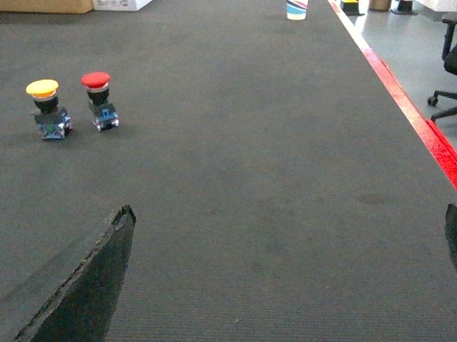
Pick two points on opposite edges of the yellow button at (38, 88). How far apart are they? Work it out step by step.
Actual span ≈ 3.8 cm
Endpoints: (26, 88), (57, 88)
Span in pixels = 57 − 26 = 31 px
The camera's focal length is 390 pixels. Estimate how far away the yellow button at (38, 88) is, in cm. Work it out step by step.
Depth = focal length × actual span ÷ span in pixels = 390 × 3.8 ÷ 31 = 47.8 cm
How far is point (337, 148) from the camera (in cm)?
53.4
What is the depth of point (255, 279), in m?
0.344
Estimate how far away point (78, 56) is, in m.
0.833
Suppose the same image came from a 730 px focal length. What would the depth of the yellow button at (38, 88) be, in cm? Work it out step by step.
Depth = focal length × actual span ÷ span in pixels = 730 × 3.8 ÷ 31 = 89.5 cm
